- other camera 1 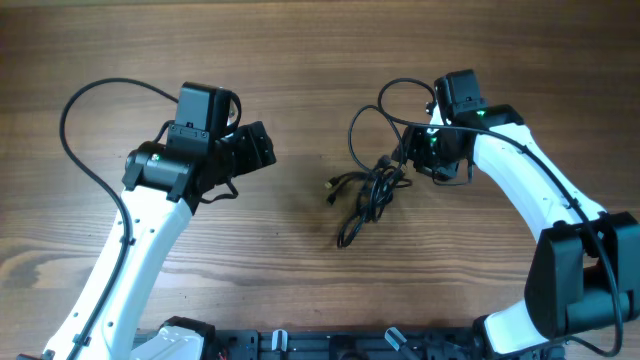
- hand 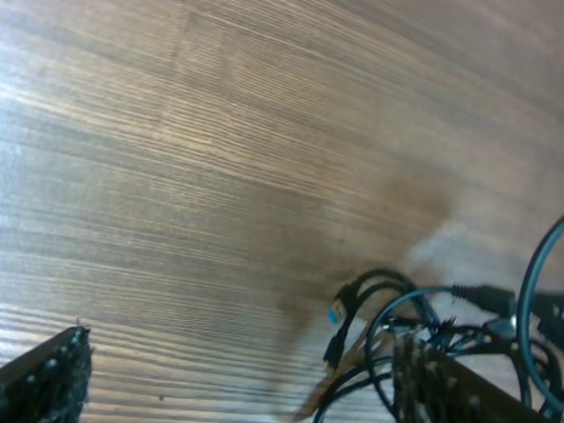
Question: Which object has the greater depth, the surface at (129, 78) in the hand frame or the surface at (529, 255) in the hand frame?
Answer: surface at (529, 255) in the hand frame

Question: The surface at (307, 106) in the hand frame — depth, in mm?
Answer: 310

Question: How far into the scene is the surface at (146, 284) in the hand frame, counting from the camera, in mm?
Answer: 264

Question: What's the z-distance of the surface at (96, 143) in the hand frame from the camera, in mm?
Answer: 247

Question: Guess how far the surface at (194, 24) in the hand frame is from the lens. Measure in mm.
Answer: 271

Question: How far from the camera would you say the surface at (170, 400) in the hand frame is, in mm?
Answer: 274

